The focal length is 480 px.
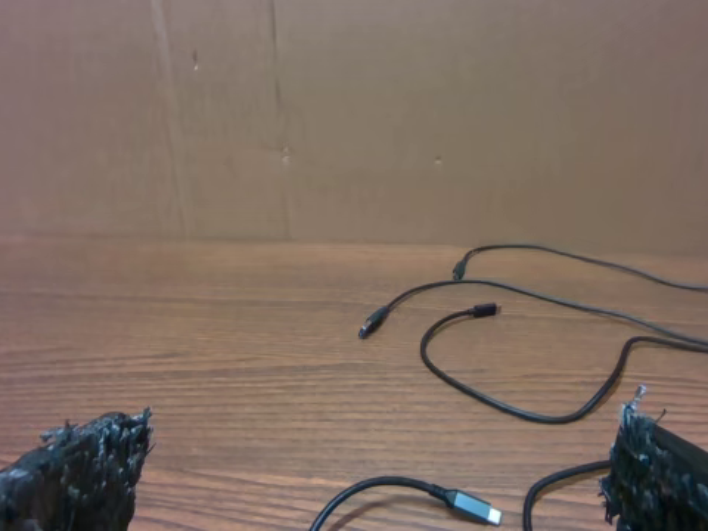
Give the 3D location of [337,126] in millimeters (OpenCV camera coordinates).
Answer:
(-20, -170, 586)

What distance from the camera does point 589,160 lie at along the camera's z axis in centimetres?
55.9

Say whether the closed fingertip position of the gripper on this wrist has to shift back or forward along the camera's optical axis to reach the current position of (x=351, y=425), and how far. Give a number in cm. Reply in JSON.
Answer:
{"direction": "forward", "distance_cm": 25.3}

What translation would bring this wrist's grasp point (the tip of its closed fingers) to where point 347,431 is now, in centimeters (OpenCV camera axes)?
(-1.0, 8.4, 24.7)

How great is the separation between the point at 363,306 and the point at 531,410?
0.666ft

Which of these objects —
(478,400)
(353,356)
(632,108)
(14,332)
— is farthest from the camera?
(632,108)

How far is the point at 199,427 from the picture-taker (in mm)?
352

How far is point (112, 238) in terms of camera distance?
683mm

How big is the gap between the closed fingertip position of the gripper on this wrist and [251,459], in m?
0.258

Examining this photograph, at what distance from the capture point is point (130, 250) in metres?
0.644

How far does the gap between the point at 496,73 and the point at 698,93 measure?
228 mm

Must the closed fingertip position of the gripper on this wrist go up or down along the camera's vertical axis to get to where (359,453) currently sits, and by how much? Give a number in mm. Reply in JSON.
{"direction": "down", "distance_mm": 93}

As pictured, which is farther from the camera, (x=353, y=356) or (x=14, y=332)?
(x=14, y=332)

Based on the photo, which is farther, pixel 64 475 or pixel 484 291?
pixel 484 291

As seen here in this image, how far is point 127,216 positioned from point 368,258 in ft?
1.133

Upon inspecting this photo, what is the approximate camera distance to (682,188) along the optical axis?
556 millimetres

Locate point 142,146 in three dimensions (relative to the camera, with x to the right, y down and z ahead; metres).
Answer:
(-0.273, -0.154, 0.633)

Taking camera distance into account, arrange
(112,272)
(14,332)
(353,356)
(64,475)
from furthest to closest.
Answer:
(112,272) → (14,332) → (353,356) → (64,475)

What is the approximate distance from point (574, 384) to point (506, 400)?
0.063 m

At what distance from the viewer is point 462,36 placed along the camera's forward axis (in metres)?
0.523

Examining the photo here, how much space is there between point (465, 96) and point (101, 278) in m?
0.475

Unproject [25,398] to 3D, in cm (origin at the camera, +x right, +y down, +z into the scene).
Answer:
(-25.5, 10.4, 38.6)

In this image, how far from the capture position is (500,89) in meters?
0.541

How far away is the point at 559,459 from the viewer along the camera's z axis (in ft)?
1.015

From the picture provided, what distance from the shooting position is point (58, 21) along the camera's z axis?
58.2 centimetres

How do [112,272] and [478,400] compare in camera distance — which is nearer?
[478,400]

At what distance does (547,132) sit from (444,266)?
0.658 ft
